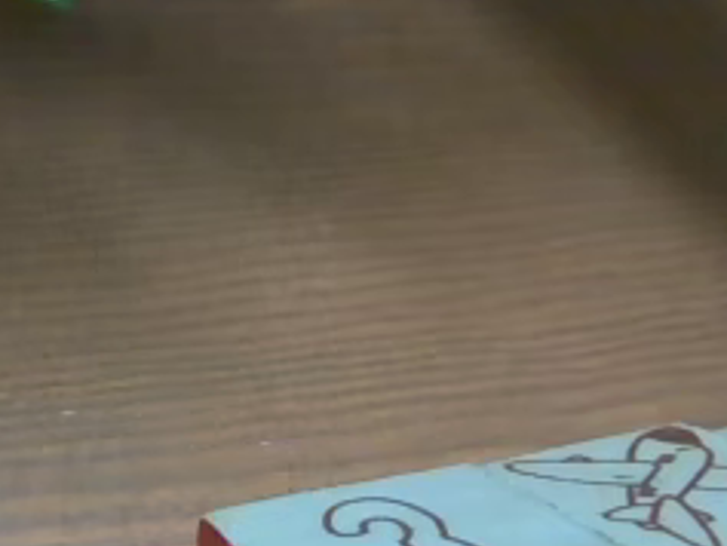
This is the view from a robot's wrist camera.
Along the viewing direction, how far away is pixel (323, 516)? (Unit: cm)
10

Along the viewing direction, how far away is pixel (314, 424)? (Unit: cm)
30

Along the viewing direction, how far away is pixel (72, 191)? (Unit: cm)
27

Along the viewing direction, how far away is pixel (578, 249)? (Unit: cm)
36

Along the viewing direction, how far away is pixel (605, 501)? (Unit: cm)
10

